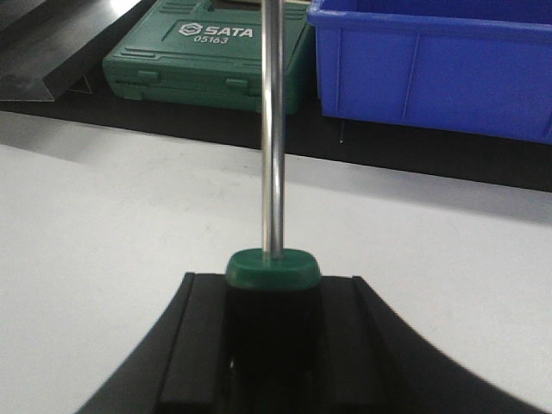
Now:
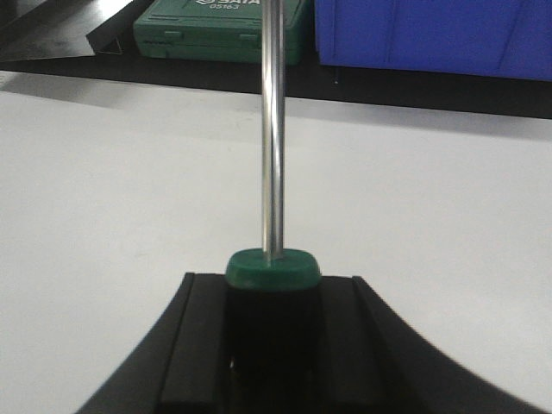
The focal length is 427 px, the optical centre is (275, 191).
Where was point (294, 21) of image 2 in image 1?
[292, 63]
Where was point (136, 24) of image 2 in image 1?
[106, 61]
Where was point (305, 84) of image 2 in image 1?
[305, 138]
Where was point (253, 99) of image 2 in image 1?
[241, 155]
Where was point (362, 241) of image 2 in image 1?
hidden
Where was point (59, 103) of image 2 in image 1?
[16, 153]
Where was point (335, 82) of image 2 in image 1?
[340, 141]
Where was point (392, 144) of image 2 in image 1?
[409, 228]
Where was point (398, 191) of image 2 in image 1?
[416, 301]
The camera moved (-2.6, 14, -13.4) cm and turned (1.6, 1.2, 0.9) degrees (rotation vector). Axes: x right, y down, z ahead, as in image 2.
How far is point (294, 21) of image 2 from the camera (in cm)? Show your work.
In image 1: (292, 63)
Lens distortion: small
With the camera's turn undone = (292, 63) rotated by (-1.6, -1.2, -0.9) degrees = (281, 76)
Parallax in y = 76 - 21 = 55 px
Pixels from centre = 76 - 191 = -115 px
Depth = (focal length × move down - pixels from centre × move ahead) / parallax = (427 × 14 - (-115) × (-13.4)) / 55 = (5978 - 1541) / 55 = 4437 / 55 = 80.7 cm
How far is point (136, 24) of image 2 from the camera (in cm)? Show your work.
In image 1: (106, 61)
Lens distortion: small
With the camera's turn undone = (106, 61) rotated by (-1.6, -1.2, -0.9) degrees = (95, 76)
Parallax in y = 76 - 24 = 52 px
Pixels from centre = 76 - 191 = -115 px
Depth = (focal length × move down - pixels from centre × move ahead) / parallax = (427 × 14 - (-115) × (-13.4)) / 52 = (5978 - 1541) / 52 = 4437 / 52 = 85.3 cm
